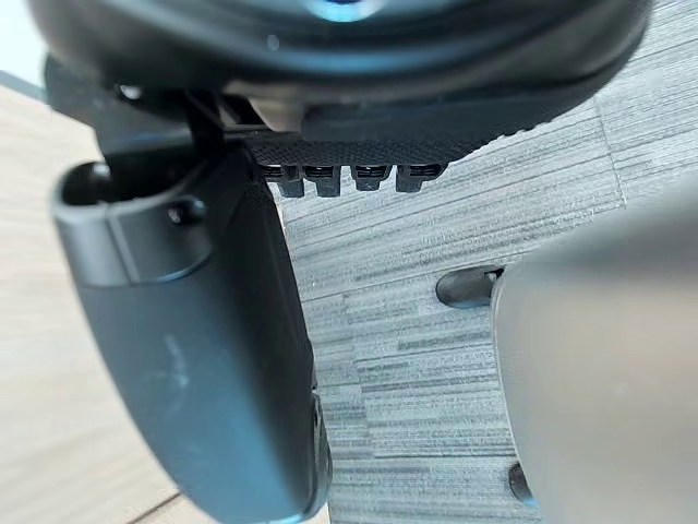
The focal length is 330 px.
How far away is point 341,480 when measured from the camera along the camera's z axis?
2.107ft

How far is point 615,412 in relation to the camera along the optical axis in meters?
0.135

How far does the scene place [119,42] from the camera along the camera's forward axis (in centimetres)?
4.2

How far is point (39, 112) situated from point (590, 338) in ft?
1.660

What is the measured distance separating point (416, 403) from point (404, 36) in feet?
2.060

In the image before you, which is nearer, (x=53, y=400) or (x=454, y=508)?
(x=53, y=400)

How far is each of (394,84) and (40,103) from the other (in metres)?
0.469

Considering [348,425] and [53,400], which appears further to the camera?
[348,425]

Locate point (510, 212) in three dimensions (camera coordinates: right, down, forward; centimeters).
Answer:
(26.3, -8.8, 54.9)

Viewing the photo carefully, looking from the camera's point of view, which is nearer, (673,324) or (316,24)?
(316,24)

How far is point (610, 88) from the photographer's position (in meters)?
0.500

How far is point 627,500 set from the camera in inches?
5.14

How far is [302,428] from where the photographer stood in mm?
72

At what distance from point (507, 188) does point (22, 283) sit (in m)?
0.634

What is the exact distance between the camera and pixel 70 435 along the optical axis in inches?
11.95

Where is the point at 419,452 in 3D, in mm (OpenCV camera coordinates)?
(117, 335, 587)

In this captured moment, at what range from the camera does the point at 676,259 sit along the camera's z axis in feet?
0.428

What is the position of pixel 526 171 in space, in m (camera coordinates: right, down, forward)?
(0.285, -0.154, 0.542)

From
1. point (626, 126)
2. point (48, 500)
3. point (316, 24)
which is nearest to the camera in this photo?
point (316, 24)

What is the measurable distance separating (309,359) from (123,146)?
0.183 feet

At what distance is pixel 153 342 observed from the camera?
5.0 centimetres

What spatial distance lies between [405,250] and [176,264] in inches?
23.09

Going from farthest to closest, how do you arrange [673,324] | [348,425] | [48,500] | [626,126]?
[348,425] > [626,126] > [48,500] > [673,324]
